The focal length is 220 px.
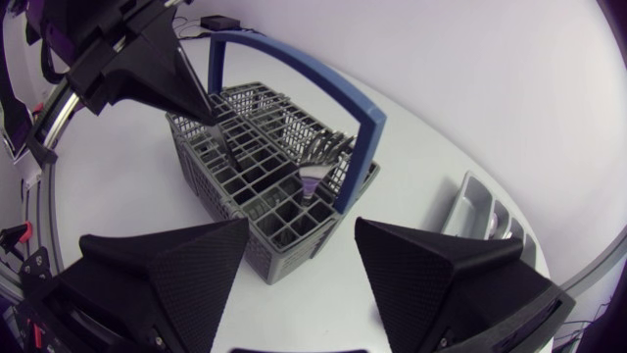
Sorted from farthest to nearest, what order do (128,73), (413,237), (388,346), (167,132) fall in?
1. (167,132)
2. (388,346)
3. (128,73)
4. (413,237)

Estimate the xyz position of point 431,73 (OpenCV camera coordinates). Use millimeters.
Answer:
(366, -266, 528)

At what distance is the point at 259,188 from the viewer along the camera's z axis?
0.198 metres

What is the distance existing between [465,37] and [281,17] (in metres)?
0.705

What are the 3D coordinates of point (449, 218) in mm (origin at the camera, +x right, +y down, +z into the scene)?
(230, 84, 294)

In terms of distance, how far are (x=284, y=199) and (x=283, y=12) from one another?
0.877m

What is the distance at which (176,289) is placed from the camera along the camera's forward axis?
4.7 centimetres

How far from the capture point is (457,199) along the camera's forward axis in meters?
0.327

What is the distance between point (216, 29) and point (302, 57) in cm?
101.3

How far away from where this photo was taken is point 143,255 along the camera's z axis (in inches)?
1.61

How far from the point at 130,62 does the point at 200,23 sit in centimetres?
133.6

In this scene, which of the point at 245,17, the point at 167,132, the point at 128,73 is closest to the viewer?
the point at 128,73

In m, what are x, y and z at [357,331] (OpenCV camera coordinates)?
(0.063, 0.200, 0.207)

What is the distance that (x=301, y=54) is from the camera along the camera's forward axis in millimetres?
150

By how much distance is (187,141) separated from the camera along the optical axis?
0.202 meters

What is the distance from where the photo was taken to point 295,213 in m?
0.189

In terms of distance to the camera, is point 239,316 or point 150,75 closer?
point 150,75

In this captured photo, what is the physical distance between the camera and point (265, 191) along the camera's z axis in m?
0.182

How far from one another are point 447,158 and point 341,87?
0.501 meters

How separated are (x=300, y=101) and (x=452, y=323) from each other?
52.9 cm

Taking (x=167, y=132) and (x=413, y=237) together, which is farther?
(x=167, y=132)

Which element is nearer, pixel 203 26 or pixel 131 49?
pixel 131 49

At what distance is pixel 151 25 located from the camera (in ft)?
0.280
